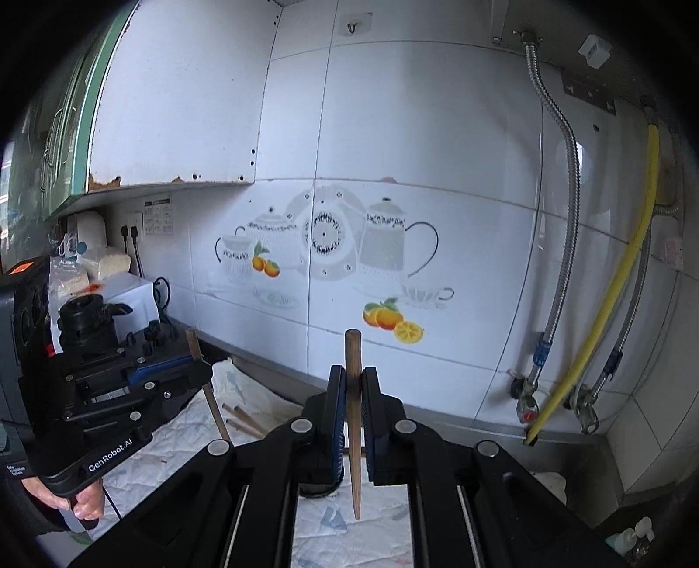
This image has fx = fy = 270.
Query: How much more distant than the surface at (428, 440) is the surface at (218, 192), in inches? Answer in a sentence.
Result: The surface at (218, 192) is 15.1 inches farther back.
Query: What's the distance between the surface at (142, 169) and the surface at (428, 440), in inches? Tell me briefly.
Result: Approximately 14.4 inches.
Query: Distance of the surface at (142, 169) from the lens, in inches? Tell me briefly.
Result: 8.5 inches or so.
Query: Depth estimate for the surface at (161, 443), please. Use inches. Tell me briefly.
Result: 15.0 inches.
Query: Roughly how far is the surface at (161, 443) from the surface at (404, 434) in the actual scene, in inches? Answer in a sentence.
Result: They're about 21.8 inches apart.
Query: Tell me the distance from the viewpoint to the surface at (375, 237). Use inches. Tell me briefly.
Result: Maybe 14.9 inches.
